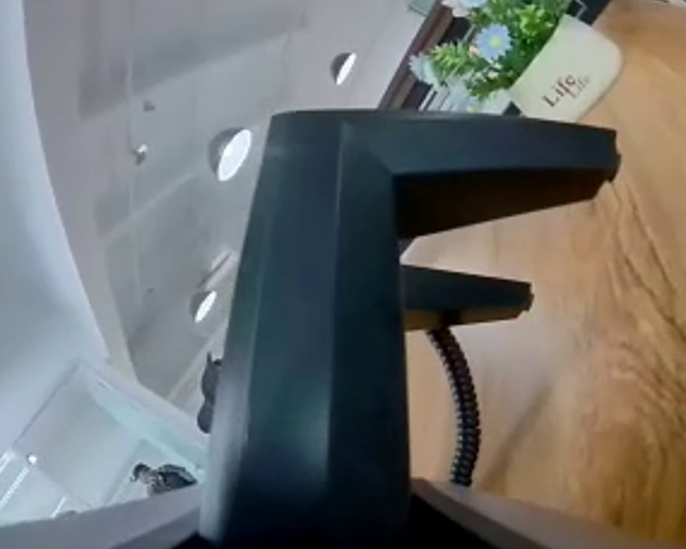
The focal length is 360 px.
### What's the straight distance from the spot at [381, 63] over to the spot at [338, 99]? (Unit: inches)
31.8 in

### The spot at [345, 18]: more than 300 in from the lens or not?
no

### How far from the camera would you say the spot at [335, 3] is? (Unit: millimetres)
4131 mm

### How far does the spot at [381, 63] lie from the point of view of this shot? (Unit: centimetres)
459.4 cm

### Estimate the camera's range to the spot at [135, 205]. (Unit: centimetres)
324.0 cm

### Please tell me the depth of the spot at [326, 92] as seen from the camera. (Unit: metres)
5.000 m

